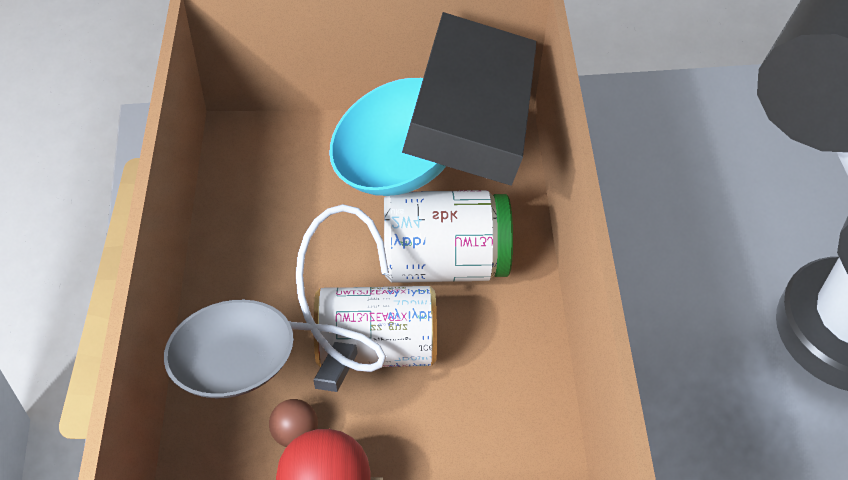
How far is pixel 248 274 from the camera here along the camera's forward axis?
100.9 cm

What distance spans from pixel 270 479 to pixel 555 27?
0.52 meters

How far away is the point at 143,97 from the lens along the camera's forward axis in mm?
2200

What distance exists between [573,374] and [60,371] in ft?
3.74

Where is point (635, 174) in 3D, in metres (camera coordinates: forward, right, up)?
(1.108, 0.234, 0.072)

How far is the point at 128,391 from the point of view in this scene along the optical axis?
2.579ft

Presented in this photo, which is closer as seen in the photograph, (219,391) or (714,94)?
(219,391)

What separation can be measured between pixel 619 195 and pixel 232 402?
467mm

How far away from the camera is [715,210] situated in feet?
3.54

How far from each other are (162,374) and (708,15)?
74.32 inches

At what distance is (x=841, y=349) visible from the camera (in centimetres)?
93.0

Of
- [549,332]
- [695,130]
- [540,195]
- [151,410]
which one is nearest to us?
[151,410]

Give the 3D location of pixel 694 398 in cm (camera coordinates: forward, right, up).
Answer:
(93.4, 25.2, -14.8)

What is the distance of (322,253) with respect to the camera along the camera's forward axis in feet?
3.37

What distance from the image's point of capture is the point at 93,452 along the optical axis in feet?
2.31

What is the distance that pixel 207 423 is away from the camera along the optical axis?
90.4 cm

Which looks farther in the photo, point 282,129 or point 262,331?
point 282,129

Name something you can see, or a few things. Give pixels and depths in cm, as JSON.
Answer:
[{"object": "bowl", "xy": [380, 142], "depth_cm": 102.0}]
